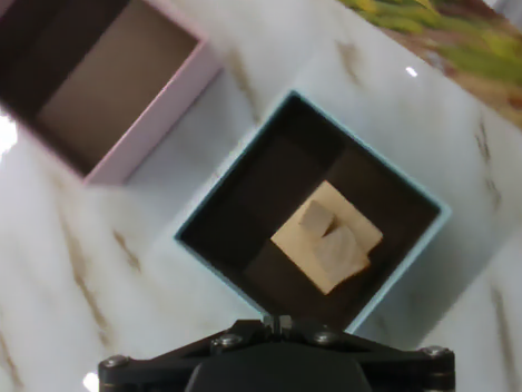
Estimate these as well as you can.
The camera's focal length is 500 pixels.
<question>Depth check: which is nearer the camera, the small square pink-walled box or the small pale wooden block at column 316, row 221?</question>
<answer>small pale wooden block</answer>
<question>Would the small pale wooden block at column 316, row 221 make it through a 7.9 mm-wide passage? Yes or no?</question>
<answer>No.</answer>
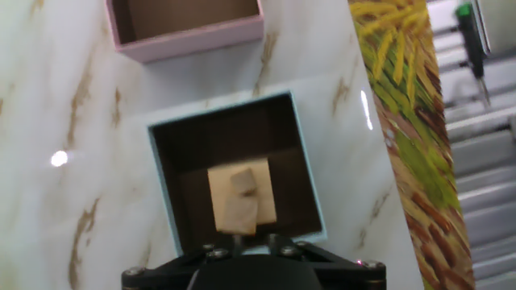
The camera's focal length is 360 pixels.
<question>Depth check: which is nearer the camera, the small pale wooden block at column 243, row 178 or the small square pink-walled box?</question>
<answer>small pale wooden block</answer>
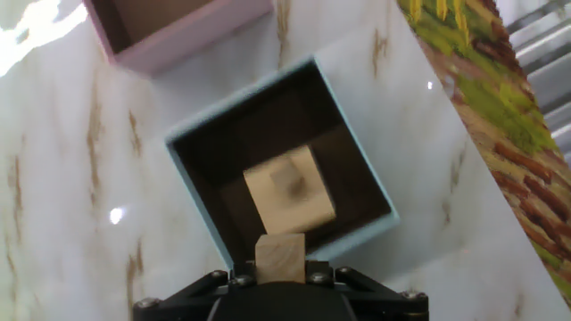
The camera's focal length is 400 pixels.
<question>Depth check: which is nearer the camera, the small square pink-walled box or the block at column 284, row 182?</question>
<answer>block</answer>
